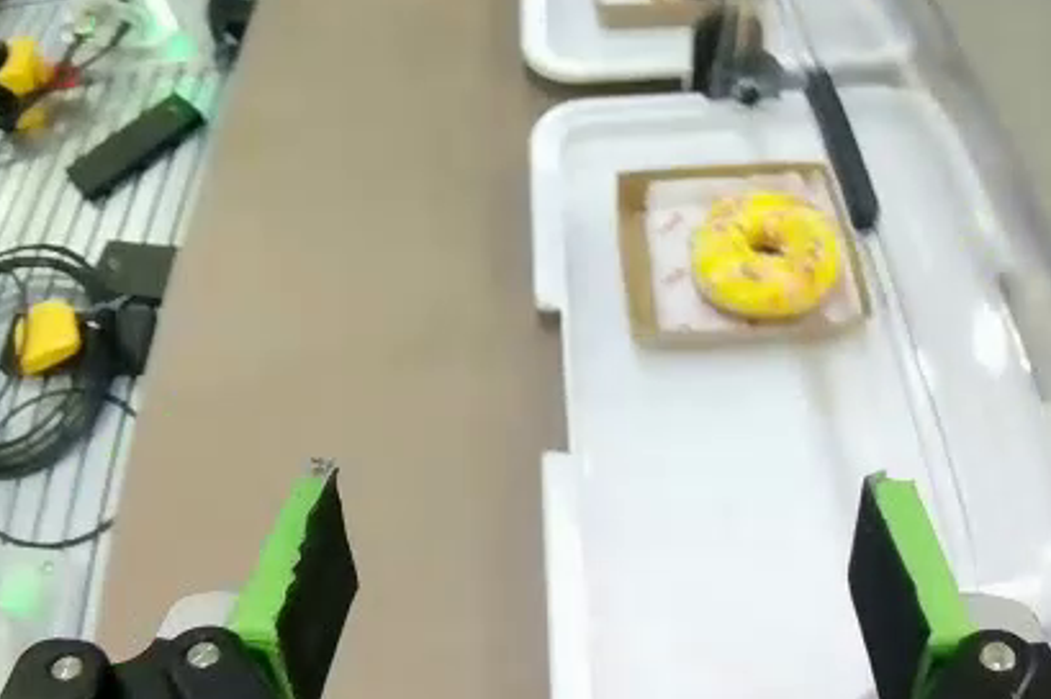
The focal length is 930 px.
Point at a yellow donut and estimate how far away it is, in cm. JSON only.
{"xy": [767, 255], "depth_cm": 56.6}
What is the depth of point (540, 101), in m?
0.71
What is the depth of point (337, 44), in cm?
77.0
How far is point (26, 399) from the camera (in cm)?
70.7
